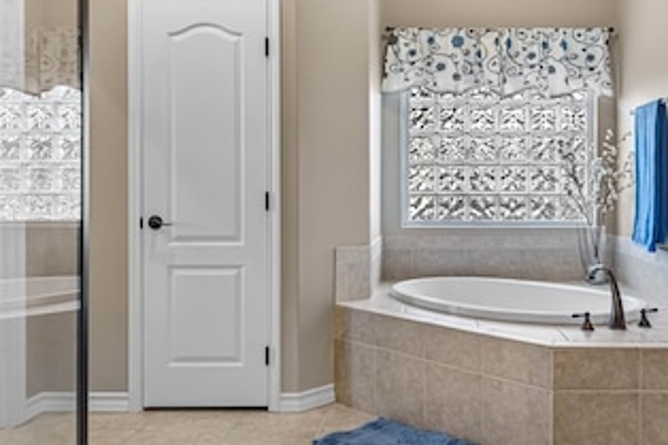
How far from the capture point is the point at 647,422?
2.51 m

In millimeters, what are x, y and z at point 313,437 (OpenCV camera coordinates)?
(-71, 957, 3154)

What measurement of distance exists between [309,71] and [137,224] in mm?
1128

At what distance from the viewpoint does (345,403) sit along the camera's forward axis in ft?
11.5

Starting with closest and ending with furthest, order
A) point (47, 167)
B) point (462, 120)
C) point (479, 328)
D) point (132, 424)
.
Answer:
point (47, 167) → point (479, 328) → point (132, 424) → point (462, 120)

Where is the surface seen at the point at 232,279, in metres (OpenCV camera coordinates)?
(-0.48, 0.28, 3.50)

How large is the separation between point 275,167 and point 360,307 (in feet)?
2.67

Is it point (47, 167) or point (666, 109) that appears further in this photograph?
point (666, 109)

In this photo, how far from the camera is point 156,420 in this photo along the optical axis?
11.4 feet

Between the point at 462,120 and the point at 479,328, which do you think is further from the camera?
the point at 462,120

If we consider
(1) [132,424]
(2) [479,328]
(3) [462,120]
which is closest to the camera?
(2) [479,328]

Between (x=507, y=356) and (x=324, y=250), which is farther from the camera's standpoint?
(x=324, y=250)

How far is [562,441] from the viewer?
8.45 feet

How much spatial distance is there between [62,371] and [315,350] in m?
1.38

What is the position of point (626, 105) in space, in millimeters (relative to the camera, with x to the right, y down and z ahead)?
(1779, -710, 3885)

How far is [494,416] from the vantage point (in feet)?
9.22

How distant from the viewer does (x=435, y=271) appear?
4.24 metres

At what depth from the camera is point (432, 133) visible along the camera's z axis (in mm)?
4294

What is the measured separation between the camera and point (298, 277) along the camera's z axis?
347 cm

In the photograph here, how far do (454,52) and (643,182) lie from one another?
149 cm

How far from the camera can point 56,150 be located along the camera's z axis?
2397 mm

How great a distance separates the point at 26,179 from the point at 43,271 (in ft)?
1.05

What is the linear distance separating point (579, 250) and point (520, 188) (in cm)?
54
